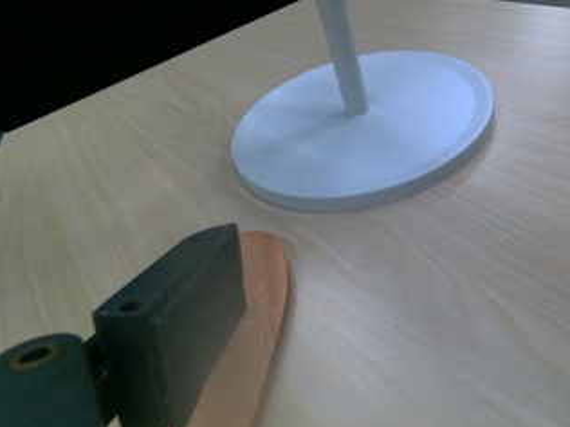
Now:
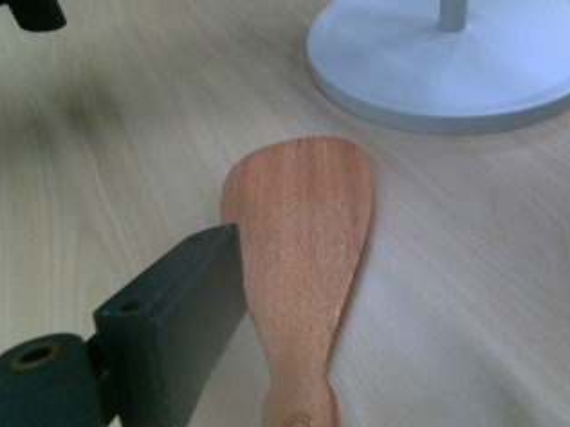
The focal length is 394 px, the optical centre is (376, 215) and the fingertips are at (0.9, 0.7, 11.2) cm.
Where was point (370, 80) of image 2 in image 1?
[287, 172]
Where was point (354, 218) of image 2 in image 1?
[271, 305]
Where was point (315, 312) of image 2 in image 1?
[236, 400]
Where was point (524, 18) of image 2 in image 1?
[417, 93]
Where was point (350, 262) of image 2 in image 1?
[268, 348]
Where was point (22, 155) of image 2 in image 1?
out of view
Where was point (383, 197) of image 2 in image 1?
[300, 279]
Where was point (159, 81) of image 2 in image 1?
[103, 202]
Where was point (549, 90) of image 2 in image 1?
[442, 154]
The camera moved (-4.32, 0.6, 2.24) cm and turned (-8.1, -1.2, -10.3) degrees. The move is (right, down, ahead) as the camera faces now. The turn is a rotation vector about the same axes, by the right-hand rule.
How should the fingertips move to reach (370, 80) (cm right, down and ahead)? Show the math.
Same point in image 1: (287, 172)
Lens distortion: small
Corrected for the turn = (287, 172) rotated by (8.1, 1.2, 10.3) degrees = (308, 100)
Disparity in x = 308 - 370 = -62 px
Pixels from centre = 308 - 376 = -68 px
Depth = (focal length * move right - pixels from centre * move ahead) / disparity = (394 * (-4.32) - (-68) * 2.24) / (-62) = (-1702.08 - (-152.32)) / (-62) = -1549.76 / (-62) = 25.0 cm
Right of the camera = (x - centre x) * depth / focal length = (370 - 376) * 25.0 / 394 = -0.4 cm
Down from the camera = (y - centre y) * depth / focal length = (80 - 215) * 25.0 / 394 = -8.6 cm
From the fingertips = (right, down, depth) - fingertips = (-0.4, -8.6, 25.0) - (0.9, 0.7, 11.2) = (-1.3, -9.3, 13.8) cm
Between the fingers? no
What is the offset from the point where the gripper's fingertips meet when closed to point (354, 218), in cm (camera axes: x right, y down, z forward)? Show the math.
Same point in image 1: (271, 305)
Lens distortion: small
Corrected for the turn = (271, 305) rotated by (8.1, 1.2, 10.3) degrees = (273, 229)
Disparity in x = 273 - 354 = -81 px
Pixels from centre = 273 - 376 = -103 px
Depth = (focal length * move right - pixels from centre * move ahead) / disparity = (394 * (-4.32) - (-103) * 2.24) / (-81) = (-1702.08 - (-230.72)) / (-81) = -1471.36 / (-81) = 18.2 cm
Right of the camera = (x - centre x) * depth / focal length = (354 - 376) * 18.2 / 394 = -1.0 cm
Down from the camera = (y - centre y) * depth / focal length = (218 - 215) * 18.2 / 394 = 0.1 cm
From the fingertips = (right, down, depth) - fingertips = (-1.0, 0.1, 18.2) - (0.9, 0.7, 11.2) = (-1.9, -0.6, 7.0) cm
Between the fingers? no
